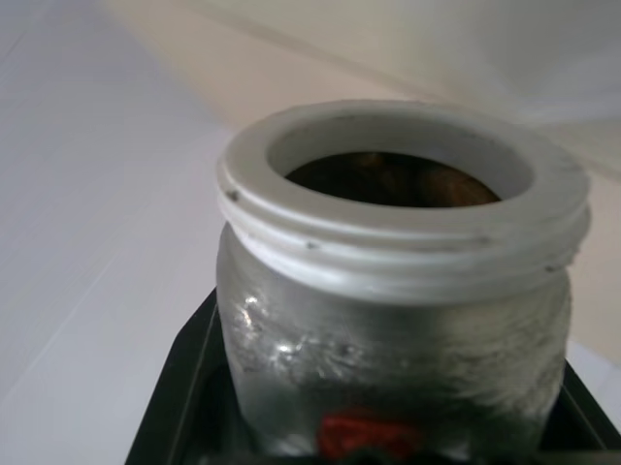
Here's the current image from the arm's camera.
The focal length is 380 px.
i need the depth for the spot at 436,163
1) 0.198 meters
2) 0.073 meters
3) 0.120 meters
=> 2
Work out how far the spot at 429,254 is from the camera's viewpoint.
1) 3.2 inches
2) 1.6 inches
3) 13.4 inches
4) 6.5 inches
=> 1
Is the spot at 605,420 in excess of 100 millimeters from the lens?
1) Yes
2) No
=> 2
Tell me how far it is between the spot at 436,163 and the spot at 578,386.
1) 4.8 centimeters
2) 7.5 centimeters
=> 1
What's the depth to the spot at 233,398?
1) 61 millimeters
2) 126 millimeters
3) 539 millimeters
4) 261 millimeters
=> 1
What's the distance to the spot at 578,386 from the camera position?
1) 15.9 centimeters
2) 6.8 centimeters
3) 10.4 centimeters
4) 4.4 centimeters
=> 2
